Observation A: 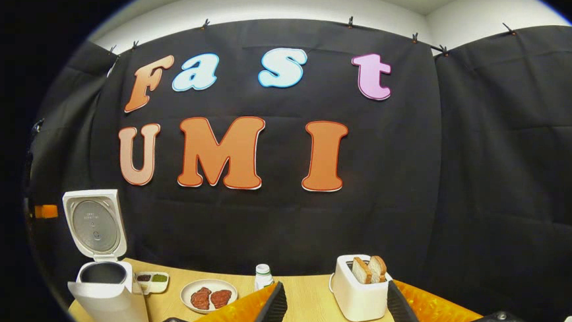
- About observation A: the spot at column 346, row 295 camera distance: 42.7 cm
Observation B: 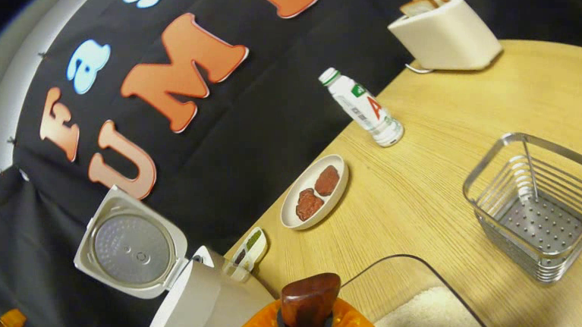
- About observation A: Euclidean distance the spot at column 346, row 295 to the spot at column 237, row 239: 52.3 cm
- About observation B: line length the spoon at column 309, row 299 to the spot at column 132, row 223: 49.7 cm
